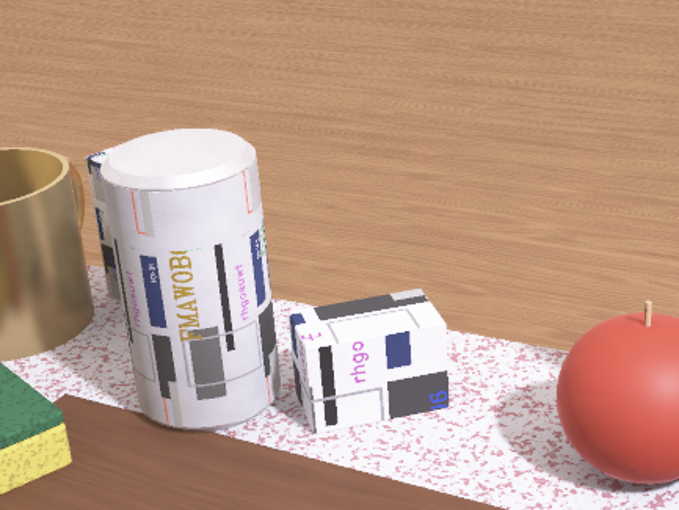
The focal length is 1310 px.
<question>Estimate depth: the can at (193, 276). Measure in cm.</question>
<answer>54.6 cm</answer>
<question>Which sits in front relative to the camera, the box at (369, 360) or the point at (585, 140)?</question>
<answer>the box at (369, 360)</answer>
<question>Please tell me whether the point at (74, 320) or the point at (386, 415) is farther from the camera.</question>
<answer>the point at (74, 320)</answer>
<question>The point at (496, 142): less than 500 cm from camera?</question>
<answer>yes</answer>
